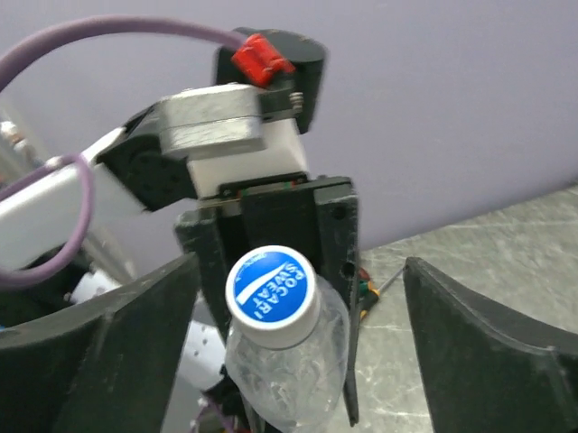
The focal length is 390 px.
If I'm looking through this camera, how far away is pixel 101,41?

The distance between the lens and pixel 101,41 is 0.563 m.

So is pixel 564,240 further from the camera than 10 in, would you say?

yes

